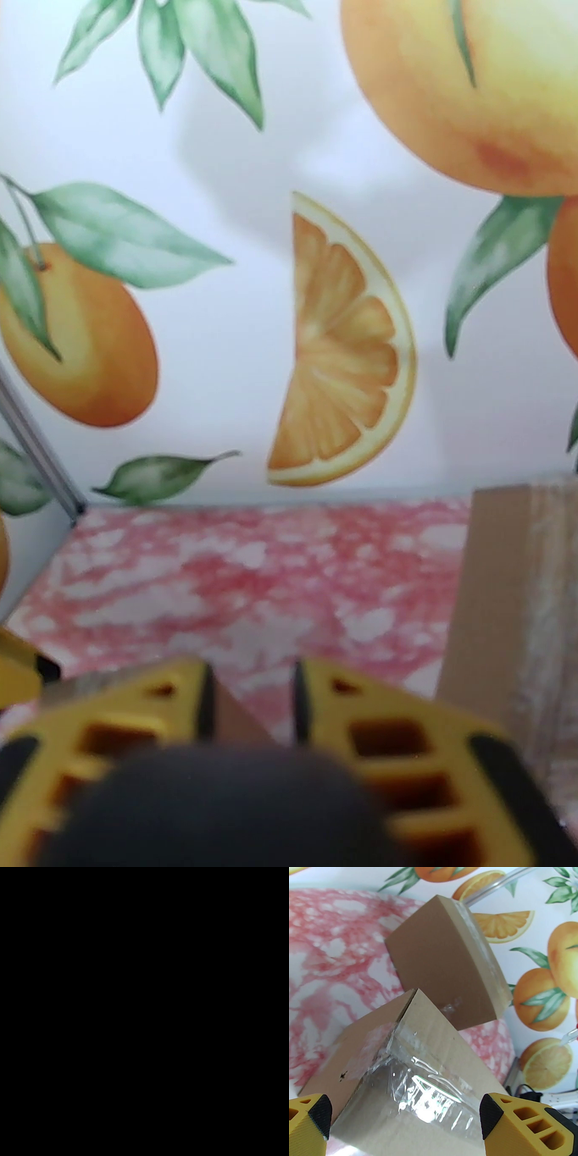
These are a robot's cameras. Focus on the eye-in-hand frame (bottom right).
The gripper must shift which way to line up with the box located at (x=421, y=1050), left or right? Use a full sentence.

To grasp the box located at (x=421, y=1050), the jaws have to slide right.

How far should I advance the hand so its fingertips are level with the box located at (x=421, y=1050)? Use a full sentence.

Projected onto the approach axis, the distance from the fingertips to the box located at (x=421, y=1050) comes to 5.3 cm.

